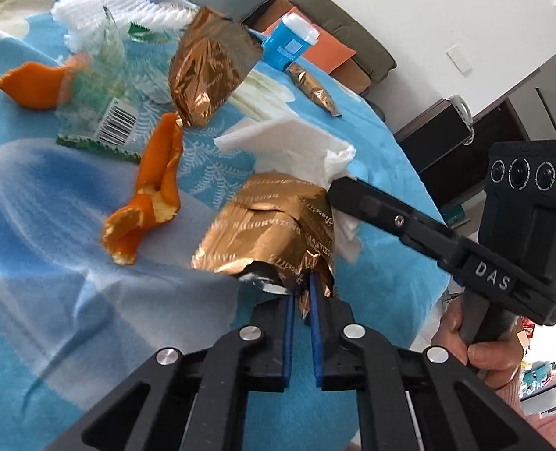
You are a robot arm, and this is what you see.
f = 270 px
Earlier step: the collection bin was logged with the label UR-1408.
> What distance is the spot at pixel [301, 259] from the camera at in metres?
Approx. 0.111 m
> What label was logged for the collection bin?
The collection bin was logged as UR-1408.
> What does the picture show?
A black gripper holds a shiny copper-coloured wrapper over a blue cloth scattered with orange peel, wrappers and other litter.
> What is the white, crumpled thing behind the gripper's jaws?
A crumpled tissue or napkin
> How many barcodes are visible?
One
